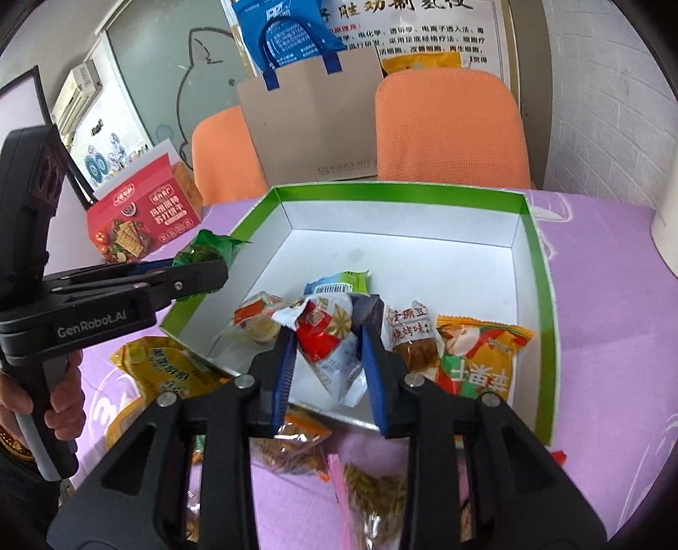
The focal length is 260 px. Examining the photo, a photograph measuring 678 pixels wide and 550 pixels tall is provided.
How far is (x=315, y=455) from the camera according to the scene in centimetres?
13.2

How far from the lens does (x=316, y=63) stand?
520 mm

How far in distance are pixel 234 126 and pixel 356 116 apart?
0.403m

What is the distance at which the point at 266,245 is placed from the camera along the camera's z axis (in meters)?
0.301

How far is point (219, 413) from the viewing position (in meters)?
0.059

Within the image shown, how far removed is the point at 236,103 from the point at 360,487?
1.237 metres

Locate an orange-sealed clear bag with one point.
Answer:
(297, 444)

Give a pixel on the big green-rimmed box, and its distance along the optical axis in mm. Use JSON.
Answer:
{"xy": [537, 271], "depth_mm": 143}

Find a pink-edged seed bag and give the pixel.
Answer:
[373,491]

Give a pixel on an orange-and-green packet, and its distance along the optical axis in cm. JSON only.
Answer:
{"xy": [481, 360], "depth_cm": 13.7}

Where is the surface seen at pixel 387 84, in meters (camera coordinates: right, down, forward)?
(0.134, -0.405, 0.466)

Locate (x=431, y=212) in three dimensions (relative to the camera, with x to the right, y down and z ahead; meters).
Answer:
(0.104, -0.054, 0.241)

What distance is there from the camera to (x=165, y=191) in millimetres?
382

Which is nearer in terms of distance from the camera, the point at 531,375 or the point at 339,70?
the point at 531,375

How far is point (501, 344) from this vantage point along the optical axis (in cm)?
13.7

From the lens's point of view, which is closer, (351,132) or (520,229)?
(520,229)

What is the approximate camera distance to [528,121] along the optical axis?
0.597 m

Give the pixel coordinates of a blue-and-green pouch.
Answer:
(337, 286)

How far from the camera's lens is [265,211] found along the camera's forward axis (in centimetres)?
29.1

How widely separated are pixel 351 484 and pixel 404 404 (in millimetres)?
86

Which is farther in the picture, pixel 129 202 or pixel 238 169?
pixel 238 169

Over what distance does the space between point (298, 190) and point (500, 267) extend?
0.232m

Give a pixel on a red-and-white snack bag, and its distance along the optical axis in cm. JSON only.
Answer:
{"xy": [329, 343], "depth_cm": 10.1}
